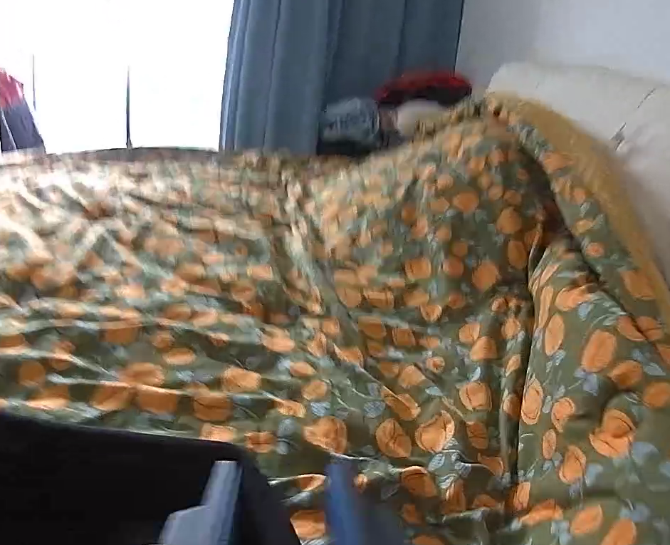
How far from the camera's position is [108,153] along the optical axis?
151.9cm

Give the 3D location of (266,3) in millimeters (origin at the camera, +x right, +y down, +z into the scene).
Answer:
(-288, -1386, 1901)

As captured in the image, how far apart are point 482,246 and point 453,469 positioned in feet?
1.27

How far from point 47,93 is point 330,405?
309.3 centimetres

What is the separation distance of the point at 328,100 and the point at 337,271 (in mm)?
1846

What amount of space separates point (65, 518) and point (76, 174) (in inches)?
57.60

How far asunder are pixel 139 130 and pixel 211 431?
2.50m

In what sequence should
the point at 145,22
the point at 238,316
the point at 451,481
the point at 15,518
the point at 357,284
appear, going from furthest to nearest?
the point at 145,22, the point at 357,284, the point at 238,316, the point at 451,481, the point at 15,518

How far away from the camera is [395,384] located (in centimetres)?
48.6

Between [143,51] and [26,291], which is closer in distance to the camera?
[26,291]

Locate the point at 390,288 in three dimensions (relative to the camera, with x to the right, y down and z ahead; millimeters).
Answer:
(87, 24, 683)

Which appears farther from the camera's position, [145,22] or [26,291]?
[145,22]

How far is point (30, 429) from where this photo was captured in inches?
4.36

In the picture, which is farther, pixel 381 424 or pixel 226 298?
pixel 226 298

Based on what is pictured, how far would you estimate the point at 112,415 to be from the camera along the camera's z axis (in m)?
0.39

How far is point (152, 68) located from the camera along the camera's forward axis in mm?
2244

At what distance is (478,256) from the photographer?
0.65 m

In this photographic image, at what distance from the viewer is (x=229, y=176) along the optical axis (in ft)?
4.19

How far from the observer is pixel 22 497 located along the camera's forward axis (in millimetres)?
104

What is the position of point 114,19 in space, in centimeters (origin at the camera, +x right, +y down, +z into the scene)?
(-125.0, -164.0, 212.3)

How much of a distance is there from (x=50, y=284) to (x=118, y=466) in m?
0.66

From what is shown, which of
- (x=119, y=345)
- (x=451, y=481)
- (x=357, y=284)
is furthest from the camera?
(x=357, y=284)

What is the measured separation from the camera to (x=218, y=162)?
1438mm
